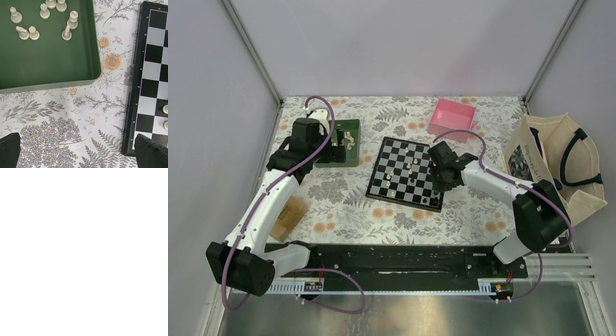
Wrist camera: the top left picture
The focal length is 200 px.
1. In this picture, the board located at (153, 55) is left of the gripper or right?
right
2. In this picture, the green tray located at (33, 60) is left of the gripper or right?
left
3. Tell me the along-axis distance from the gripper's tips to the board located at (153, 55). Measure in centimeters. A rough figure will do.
22
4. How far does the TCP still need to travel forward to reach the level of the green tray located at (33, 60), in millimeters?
217
